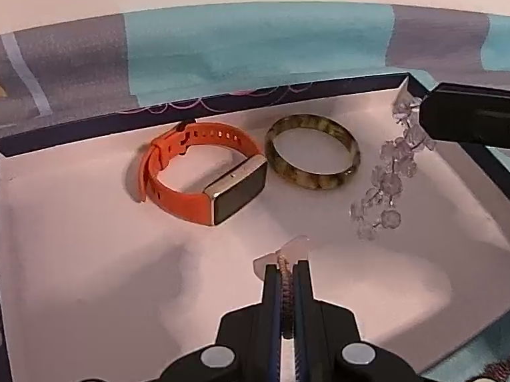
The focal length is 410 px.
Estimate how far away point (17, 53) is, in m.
0.237
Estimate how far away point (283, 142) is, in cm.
26.7
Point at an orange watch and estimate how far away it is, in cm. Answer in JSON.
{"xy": [229, 193], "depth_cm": 20.3}
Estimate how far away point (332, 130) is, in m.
0.278
